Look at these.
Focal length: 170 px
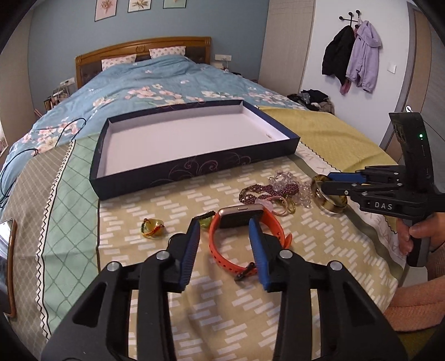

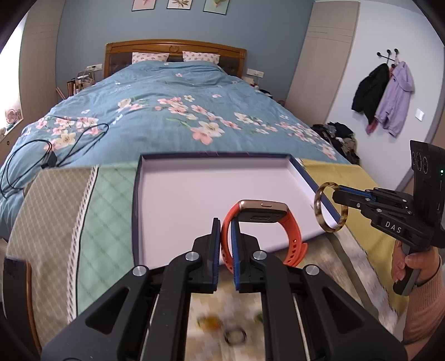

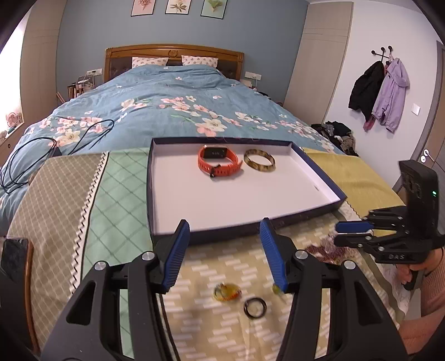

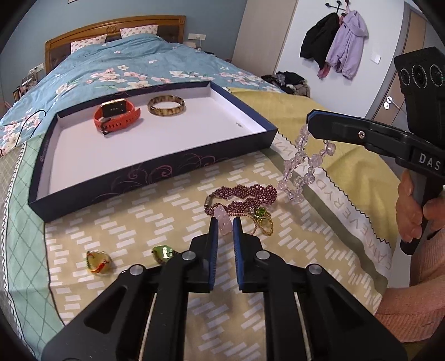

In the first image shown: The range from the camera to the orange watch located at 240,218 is 150 millimeters.
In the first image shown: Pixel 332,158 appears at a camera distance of 277 millimeters.
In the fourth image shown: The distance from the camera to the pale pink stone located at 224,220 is 136 millimeters.
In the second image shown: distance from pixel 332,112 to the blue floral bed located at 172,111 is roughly 1891 millimeters
